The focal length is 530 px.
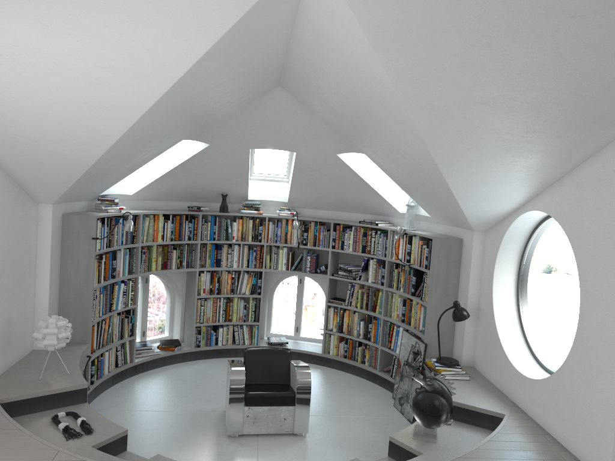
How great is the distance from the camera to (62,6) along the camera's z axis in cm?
261

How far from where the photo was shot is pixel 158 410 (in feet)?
18.8

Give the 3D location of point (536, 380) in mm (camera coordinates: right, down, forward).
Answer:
(1945, 1416, 4530)

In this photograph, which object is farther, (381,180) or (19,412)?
(381,180)

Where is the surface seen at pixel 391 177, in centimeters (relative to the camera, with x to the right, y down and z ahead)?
(96, -42, 604)

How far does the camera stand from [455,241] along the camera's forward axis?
19.6 ft

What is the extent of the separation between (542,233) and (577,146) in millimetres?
16418

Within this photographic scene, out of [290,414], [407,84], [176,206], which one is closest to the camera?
[407,84]

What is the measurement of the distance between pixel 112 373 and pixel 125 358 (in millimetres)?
281

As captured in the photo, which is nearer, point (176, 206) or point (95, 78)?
point (95, 78)

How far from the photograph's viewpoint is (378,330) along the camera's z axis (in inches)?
274

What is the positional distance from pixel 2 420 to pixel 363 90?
351cm

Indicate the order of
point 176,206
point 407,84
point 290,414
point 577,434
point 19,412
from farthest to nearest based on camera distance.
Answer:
point 176,206, point 290,414, point 19,412, point 577,434, point 407,84

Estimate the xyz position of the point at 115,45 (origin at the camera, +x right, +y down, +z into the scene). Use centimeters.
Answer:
(-104, -91, 288)

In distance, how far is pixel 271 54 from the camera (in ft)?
12.8

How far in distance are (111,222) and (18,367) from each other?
71.0 inches

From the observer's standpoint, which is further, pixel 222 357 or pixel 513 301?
pixel 222 357

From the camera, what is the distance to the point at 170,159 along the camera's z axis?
6412mm

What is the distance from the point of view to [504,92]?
10.5 ft

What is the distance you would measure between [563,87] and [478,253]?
2.85 meters

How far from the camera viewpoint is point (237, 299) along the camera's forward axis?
24.8ft

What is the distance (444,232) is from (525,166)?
2.33m

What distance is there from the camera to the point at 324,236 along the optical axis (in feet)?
24.3
